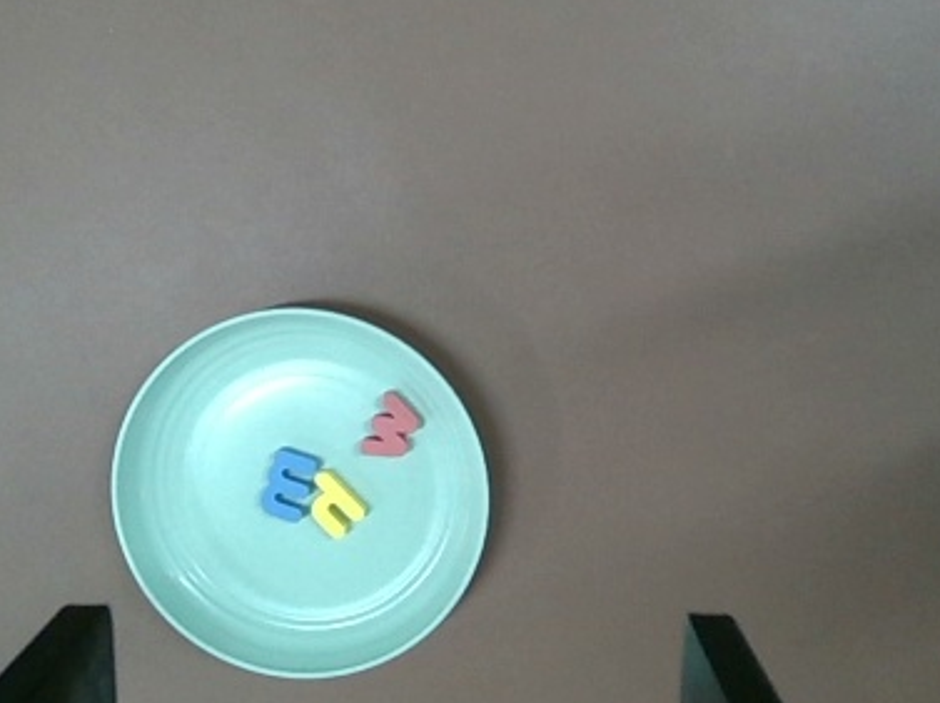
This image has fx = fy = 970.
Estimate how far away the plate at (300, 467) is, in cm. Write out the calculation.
Physical size ≈ 19.8 cm
Opposite edges: (113, 493), (487, 493)
Apparent size = 487 - 113 = 374 px
Distance = focal length × physical size / apparent size = 970 × 19.8 / 374 = 51.4 cm
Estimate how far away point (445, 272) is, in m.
0.515
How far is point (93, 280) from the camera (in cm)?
52.4
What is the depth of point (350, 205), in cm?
51.4
